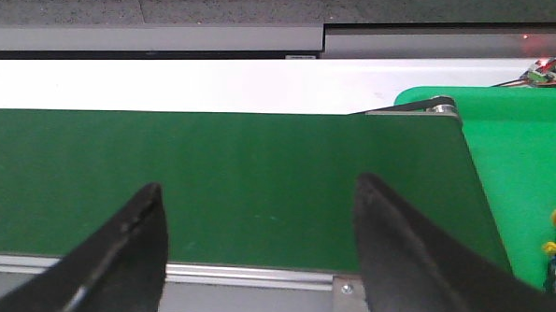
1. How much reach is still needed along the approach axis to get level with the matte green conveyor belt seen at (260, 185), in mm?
203 mm.
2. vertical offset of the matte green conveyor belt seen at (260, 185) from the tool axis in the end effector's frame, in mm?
121 mm down.
